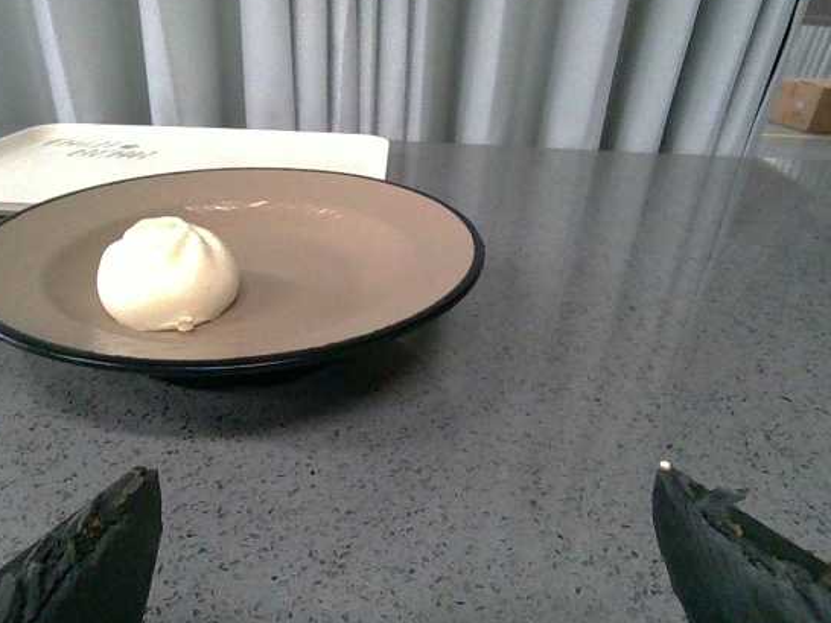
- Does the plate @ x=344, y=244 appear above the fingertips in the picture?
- Yes.
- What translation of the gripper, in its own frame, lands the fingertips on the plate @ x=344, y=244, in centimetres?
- The gripper should go 0.9 cm to the left, 4.2 cm down and 22.7 cm forward.
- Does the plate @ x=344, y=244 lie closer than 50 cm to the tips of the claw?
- yes
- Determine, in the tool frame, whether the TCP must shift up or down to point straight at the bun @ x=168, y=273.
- For pointing at the bun @ x=168, y=273, the required vertical shift in the end effector's frame is down.
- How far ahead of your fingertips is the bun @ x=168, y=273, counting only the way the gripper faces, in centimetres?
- 13.9 cm from the fingertips.
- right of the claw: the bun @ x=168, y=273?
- no
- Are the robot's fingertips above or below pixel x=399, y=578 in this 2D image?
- The robot's fingertips appear above pixel x=399, y=578 in the 2D image.
